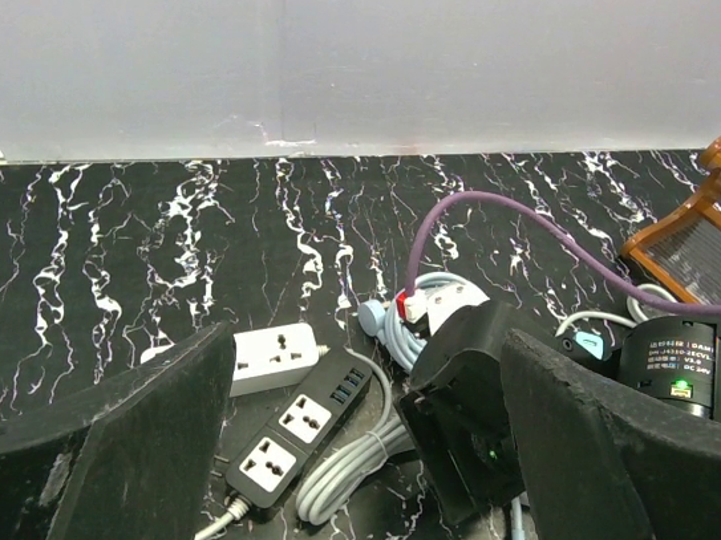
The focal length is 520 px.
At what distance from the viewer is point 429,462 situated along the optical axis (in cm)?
37.0

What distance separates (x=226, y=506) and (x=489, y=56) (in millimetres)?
617

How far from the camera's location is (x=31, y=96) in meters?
0.631

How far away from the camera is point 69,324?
519mm

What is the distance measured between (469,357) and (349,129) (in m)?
0.547

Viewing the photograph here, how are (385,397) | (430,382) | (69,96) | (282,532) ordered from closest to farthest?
(430,382), (282,532), (385,397), (69,96)

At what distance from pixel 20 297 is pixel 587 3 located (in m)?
0.750

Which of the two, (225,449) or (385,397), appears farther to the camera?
(385,397)

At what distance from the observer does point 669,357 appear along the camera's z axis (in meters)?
0.228

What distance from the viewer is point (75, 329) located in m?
0.517

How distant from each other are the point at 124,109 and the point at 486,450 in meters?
0.597

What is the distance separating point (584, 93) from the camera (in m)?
0.759

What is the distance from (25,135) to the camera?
66.5 cm

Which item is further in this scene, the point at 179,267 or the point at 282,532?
the point at 179,267

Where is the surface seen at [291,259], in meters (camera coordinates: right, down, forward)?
(-0.079, -0.012, 0.605)

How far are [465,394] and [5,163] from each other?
2.186ft

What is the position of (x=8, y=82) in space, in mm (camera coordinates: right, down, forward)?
(-413, -220, 615)

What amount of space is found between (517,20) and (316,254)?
1.299 ft

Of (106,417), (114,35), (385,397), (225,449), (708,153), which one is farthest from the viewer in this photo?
(114,35)

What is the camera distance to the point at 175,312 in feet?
1.778

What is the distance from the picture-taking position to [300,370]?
48.7 cm

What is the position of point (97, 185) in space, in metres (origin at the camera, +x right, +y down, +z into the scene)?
(-0.327, -0.106, 0.651)
